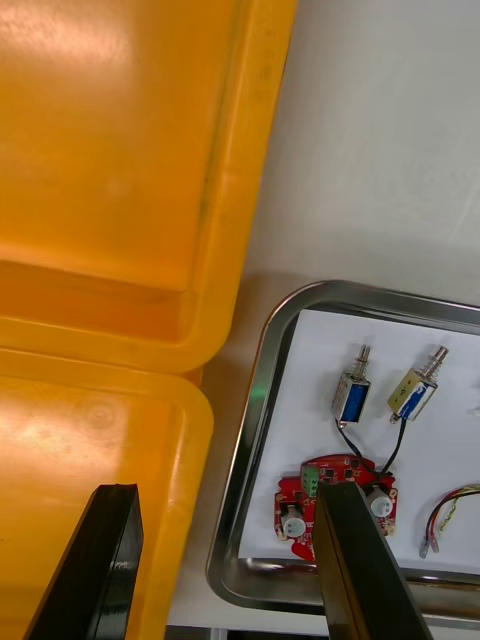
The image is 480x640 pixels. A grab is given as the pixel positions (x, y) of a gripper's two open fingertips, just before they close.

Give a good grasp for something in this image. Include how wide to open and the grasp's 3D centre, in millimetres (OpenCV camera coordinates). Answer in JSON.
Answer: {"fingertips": [[324, 380], [377, 388]], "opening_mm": 38, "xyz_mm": [80, 49, 261]}

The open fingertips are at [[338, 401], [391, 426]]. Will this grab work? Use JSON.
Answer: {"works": false, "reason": "misses"}

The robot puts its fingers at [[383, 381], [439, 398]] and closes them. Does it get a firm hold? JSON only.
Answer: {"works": true}

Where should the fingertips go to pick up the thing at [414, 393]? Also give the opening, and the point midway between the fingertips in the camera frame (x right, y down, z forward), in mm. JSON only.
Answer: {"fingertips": [[385, 383], [433, 404]], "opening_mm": 41, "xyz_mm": [122, 57, 266]}

